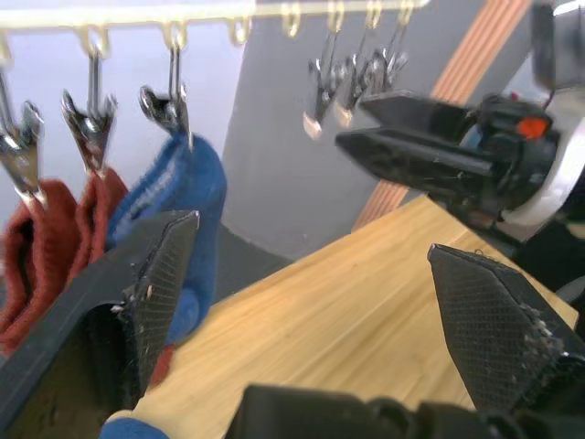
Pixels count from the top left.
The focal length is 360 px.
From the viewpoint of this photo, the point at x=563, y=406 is 0.06 metres away.
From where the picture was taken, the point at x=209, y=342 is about 0.33 metres away.
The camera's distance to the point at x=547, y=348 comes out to 0.06 metres.
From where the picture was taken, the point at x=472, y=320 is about 0.08 metres away.
